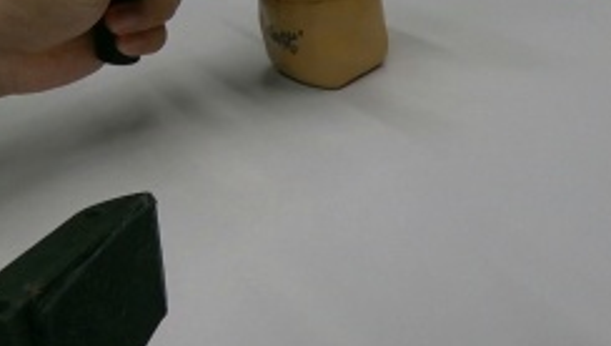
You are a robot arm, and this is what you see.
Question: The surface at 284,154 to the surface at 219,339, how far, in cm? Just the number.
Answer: 11.7

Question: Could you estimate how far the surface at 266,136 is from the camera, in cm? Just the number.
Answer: 31.3

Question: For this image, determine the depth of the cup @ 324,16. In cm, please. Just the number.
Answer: 31.7

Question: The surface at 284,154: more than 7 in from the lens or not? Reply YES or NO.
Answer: YES

